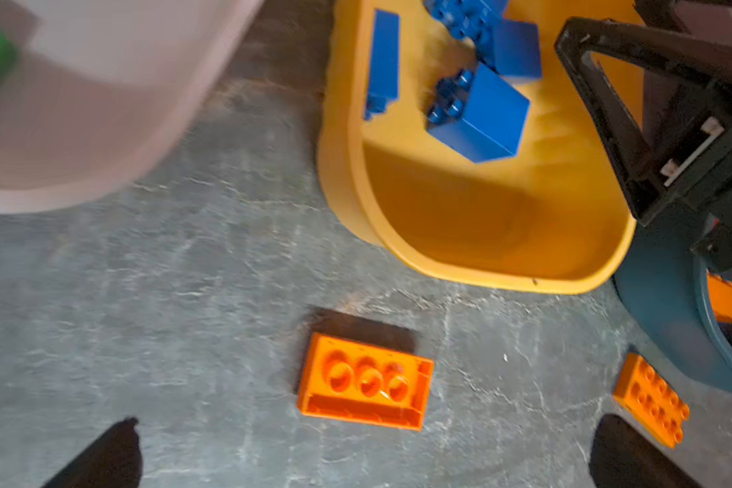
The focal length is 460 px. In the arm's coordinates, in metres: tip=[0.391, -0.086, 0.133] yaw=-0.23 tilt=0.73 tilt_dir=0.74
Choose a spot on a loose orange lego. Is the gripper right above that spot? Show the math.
Loose orange lego: at (366, 388)
Where the gripper would land: (237, 338)
Error right in the image ~ 0.060 m
Error up in the image ~ -0.026 m
Image right, in the arm's axes = (cos(yaw), sin(yaw)) = (cos(-0.23), sin(-0.23)) = (0.974, -0.228)
Image up, in the arm's axes = (-sin(yaw), cos(yaw)) = (0.228, 0.974)
Move = error right * image right + error up * image up = 0.060 * (0.974, -0.228) + (-0.026) * (0.228, 0.974) = (0.053, -0.039) m
Target = tip + move = (0.391, -0.086) + (0.053, -0.039) = (0.444, -0.125) m
Distance to move = sqrt(0.053**2 + (-0.039)**2) = 0.066 m
Lined up (within 0.02 m)? 0.066 >= 0.02, so no
